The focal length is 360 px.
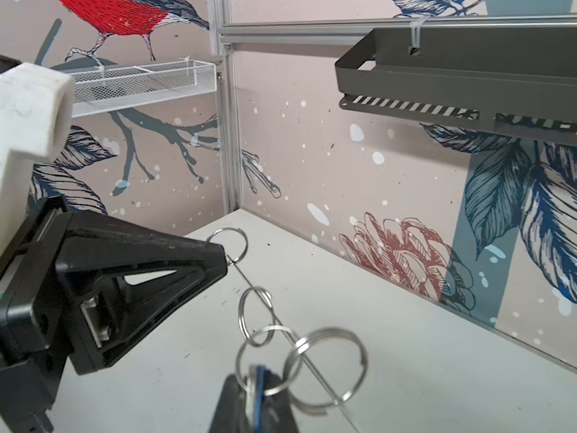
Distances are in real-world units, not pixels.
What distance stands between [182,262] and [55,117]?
88mm

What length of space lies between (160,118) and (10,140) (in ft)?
2.324

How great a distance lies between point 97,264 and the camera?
0.523ft

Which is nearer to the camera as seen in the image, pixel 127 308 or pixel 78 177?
pixel 127 308

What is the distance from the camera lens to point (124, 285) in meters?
0.198

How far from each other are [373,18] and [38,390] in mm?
607

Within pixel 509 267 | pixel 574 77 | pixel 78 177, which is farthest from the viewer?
pixel 78 177

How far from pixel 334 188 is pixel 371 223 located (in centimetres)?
10.2

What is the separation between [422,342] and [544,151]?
1.018ft

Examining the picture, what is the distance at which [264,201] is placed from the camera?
938 mm

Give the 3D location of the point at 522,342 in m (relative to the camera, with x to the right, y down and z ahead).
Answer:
(0.364, 0.183, 0.626)

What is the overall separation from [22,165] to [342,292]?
600mm

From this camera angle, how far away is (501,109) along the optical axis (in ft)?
1.290

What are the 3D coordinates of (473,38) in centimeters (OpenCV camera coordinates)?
(23.7, -21.8, 47.8)

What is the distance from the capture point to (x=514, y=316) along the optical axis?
0.627 meters

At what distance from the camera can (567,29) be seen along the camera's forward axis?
417 mm

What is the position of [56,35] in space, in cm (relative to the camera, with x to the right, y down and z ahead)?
(-41.3, -30.2, 58.0)

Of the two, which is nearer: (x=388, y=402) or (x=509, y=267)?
(x=388, y=402)

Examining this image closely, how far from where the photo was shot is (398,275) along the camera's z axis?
74.5cm

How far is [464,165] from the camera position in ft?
1.973

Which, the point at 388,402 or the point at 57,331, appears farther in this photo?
the point at 388,402

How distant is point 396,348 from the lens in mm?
581

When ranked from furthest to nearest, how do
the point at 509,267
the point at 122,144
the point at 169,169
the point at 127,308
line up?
the point at 169,169 → the point at 122,144 → the point at 509,267 → the point at 127,308
